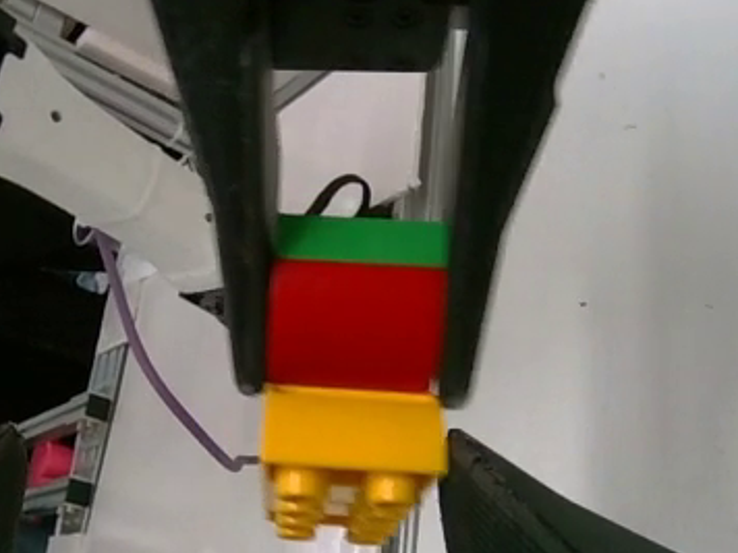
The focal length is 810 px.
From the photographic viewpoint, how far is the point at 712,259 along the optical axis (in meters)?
0.445

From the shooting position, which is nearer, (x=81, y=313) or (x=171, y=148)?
(x=171, y=148)

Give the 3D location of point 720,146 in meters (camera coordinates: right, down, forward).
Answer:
(0.187, -0.069, 0.470)

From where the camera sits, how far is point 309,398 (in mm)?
141

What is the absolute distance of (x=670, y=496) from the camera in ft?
1.337

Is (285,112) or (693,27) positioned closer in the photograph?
(693,27)

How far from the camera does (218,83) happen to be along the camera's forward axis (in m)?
0.134

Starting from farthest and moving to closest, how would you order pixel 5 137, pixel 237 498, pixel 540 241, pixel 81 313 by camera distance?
1. pixel 81 313
2. pixel 237 498
3. pixel 540 241
4. pixel 5 137

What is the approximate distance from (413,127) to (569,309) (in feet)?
0.821

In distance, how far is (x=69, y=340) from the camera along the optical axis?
6.449ft

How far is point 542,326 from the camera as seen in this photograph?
512mm

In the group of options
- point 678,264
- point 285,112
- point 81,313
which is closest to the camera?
point 678,264

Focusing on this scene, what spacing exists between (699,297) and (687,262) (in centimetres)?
2.4

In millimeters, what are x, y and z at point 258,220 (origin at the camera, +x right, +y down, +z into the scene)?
(-20, -10, 143)

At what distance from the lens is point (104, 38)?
2.817ft

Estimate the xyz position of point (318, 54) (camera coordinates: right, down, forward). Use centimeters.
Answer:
(-1.2, -5.0, 18.8)

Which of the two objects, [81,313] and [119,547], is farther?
[81,313]

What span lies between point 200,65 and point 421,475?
0.077 m

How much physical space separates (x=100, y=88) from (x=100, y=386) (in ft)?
1.233

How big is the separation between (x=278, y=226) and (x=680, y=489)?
322mm

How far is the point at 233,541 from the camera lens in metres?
0.662

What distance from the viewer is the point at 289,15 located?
0.177m

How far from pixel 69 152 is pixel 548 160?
1.017 ft
